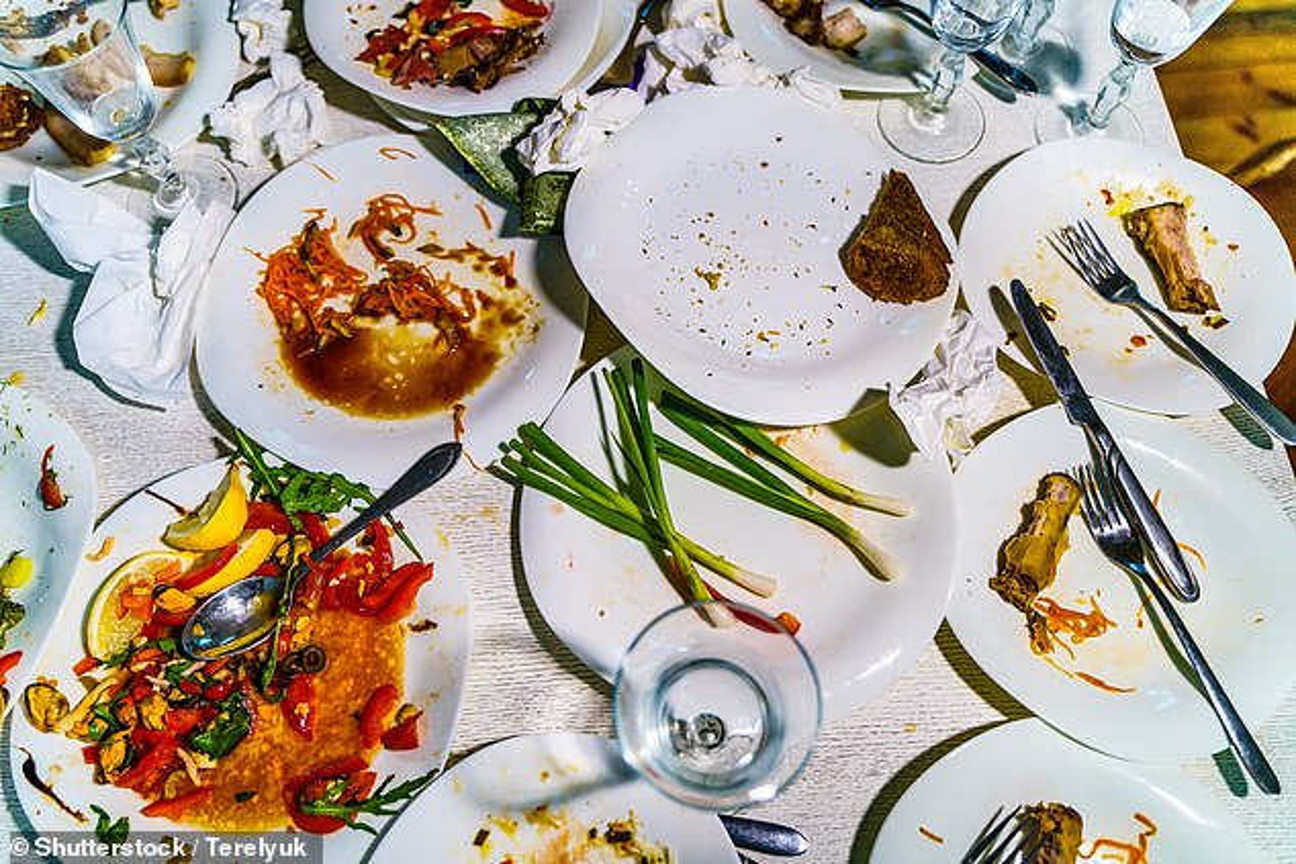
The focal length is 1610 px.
Give your best guess for how wide the plate with sauce smear at [385, 315] is. Something like 22.5 cm.
What does the white ceramic plate at [763, 542] measure lengthwise? around 23.6 cm
Say which is physically larger, the silver fork at [1135, 564] or the green onion at [777, 454]. I'd go with the silver fork.
What's the overall length of the dinner knife at [1104, 448]? Around 20.4 cm, longest side.
What distance separates the plate with sauce smear at [385, 315] from the camera? Close to 97.4 cm.
